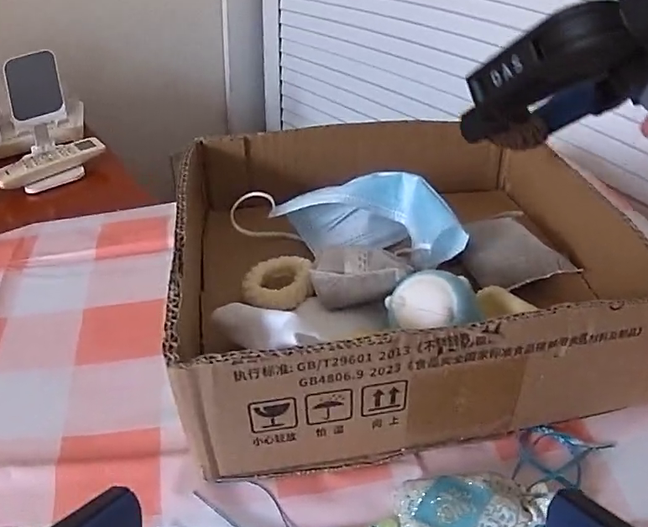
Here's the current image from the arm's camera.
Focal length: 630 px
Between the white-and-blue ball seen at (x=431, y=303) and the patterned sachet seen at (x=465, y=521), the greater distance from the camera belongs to the white-and-blue ball.
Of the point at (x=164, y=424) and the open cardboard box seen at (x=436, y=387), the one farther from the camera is the point at (x=164, y=424).
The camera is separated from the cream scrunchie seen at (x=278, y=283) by 0.373 m.
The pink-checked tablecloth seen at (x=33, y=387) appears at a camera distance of 0.335 m.
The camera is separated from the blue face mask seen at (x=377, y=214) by 0.409 m.
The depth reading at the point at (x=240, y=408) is 0.254 m.
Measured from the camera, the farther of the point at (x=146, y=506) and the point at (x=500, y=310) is the point at (x=500, y=310).
